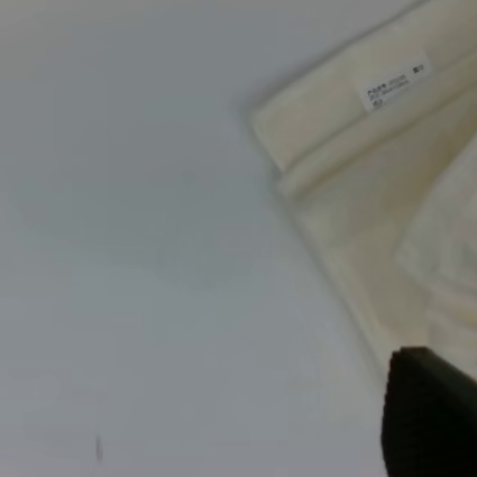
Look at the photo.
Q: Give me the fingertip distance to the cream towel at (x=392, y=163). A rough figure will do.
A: 0.17 m
